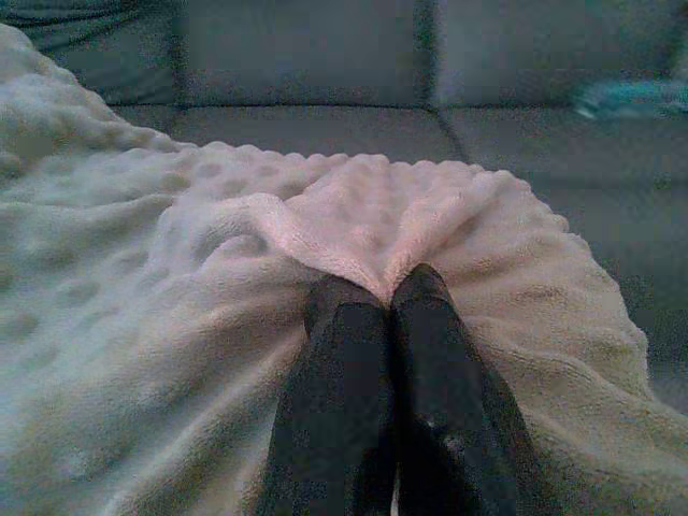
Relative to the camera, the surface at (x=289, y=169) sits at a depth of 174 mm.
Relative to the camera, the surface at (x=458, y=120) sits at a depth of 870 mm.
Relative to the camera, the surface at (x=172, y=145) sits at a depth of 181 mm.
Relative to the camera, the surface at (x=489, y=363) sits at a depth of 68 mm.
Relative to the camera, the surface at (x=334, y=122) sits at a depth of 851 mm.
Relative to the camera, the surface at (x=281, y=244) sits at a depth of 101 mm.
